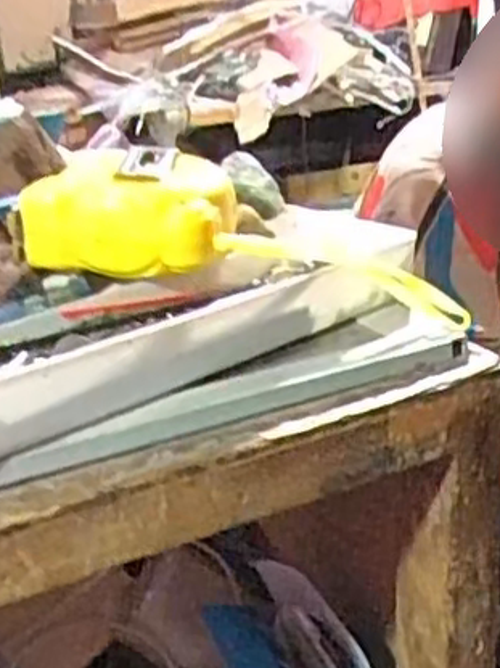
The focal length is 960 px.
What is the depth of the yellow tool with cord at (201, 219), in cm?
40.5
